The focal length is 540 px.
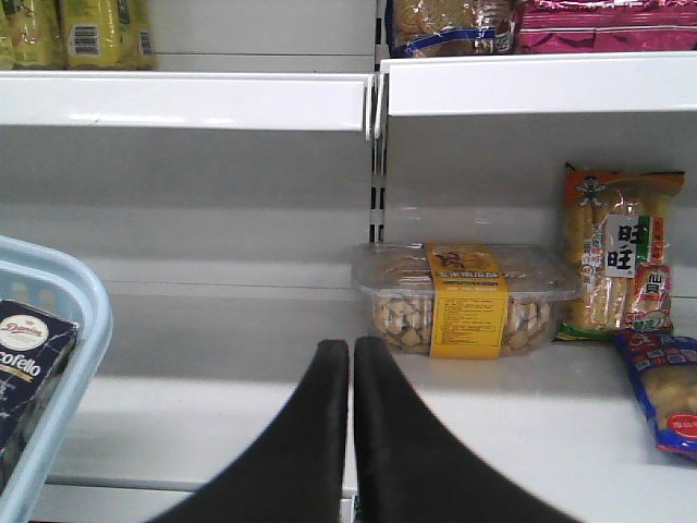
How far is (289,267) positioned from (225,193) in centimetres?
12.7

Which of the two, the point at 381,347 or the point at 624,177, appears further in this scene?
the point at 624,177

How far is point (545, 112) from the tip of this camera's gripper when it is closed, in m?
0.223

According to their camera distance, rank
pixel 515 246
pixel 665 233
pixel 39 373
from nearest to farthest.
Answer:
pixel 39 373 → pixel 665 233 → pixel 515 246

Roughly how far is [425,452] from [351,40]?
61.8 cm

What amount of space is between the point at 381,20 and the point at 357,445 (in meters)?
0.601

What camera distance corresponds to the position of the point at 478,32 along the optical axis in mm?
516

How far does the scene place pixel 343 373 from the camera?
98 mm

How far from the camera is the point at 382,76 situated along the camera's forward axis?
0.302 metres

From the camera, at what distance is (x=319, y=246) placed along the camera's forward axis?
2.334 ft

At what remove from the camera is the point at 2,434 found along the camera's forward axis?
256 millimetres

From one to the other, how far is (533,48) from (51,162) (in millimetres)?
604

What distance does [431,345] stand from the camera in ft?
1.887

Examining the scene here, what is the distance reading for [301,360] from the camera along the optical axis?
590mm

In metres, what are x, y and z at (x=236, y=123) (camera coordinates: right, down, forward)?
(-0.065, -0.069, 0.315)

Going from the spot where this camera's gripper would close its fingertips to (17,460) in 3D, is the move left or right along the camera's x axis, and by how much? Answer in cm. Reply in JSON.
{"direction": "left", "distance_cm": 15.8}

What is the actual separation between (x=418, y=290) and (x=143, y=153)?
0.395 meters

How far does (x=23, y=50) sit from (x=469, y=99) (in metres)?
0.402

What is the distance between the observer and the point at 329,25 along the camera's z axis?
2.067 feet

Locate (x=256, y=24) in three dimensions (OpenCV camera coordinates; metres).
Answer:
(-0.108, -0.254, 0.634)

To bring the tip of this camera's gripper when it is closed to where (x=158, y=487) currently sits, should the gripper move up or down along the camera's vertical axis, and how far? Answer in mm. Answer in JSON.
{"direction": "down", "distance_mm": 163}

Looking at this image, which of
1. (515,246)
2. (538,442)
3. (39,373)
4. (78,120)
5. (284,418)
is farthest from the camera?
(515,246)

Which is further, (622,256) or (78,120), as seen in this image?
(622,256)

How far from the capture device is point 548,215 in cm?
67.7

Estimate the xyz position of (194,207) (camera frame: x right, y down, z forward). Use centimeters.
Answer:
(-20.2, -4.6, 70.7)

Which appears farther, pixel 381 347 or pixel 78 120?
pixel 78 120

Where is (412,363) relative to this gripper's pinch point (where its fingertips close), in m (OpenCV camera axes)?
(0.067, 0.099, 0.458)
